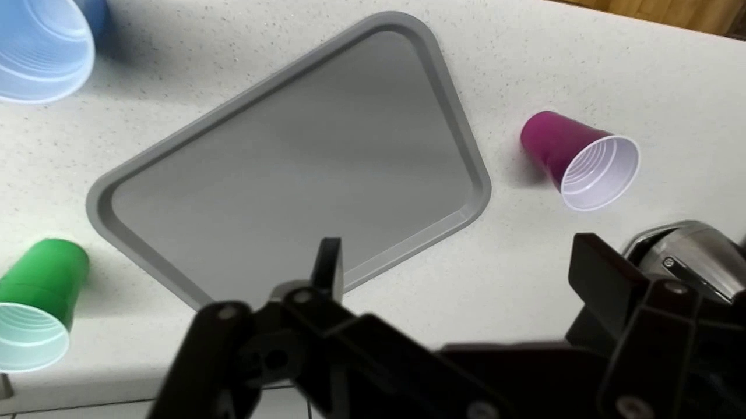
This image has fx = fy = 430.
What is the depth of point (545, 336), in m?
0.806
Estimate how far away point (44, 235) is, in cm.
46.5
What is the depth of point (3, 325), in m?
0.426
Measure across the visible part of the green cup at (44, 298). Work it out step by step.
Real span ≈ 13.3 cm
Edge pixels: (44, 240), (44, 366)
Apparent span = 366 - 240 = 126 px
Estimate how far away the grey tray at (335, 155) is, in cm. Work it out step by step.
Real span ≈ 41.2 cm
Edge pixels: (155, 278), (457, 97)
Apparent span = √((457 - 155)² + (278 - 97)²) = 352 px
Distance from the camera = focal length · real span / apparent span = 430 · 41.2 / 352 = 50.3 cm
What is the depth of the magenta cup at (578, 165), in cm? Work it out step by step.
Real span ≈ 12.6 cm
Edge pixels: (523, 146), (630, 183)
Apparent span = √((630 - 523)² + (183 - 146)²) = 113 px
Distance from the camera = focal length · real span / apparent span = 430 · 12.6 / 113 = 47.9 cm
